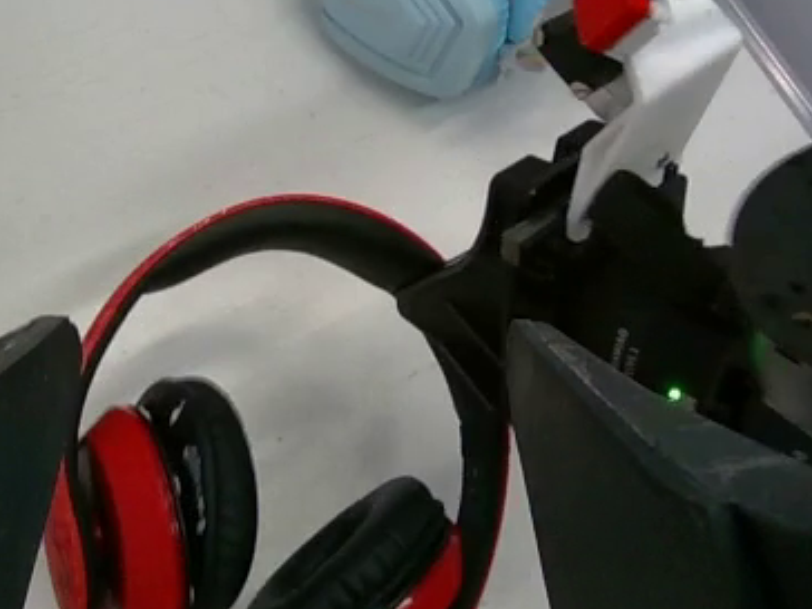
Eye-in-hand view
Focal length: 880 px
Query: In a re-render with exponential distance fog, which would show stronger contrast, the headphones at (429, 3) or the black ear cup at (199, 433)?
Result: the black ear cup
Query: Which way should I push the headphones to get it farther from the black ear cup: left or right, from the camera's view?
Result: right
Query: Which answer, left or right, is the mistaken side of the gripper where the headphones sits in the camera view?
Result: left
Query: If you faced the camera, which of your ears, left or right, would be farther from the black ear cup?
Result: left
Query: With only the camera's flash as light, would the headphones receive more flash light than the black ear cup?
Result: no
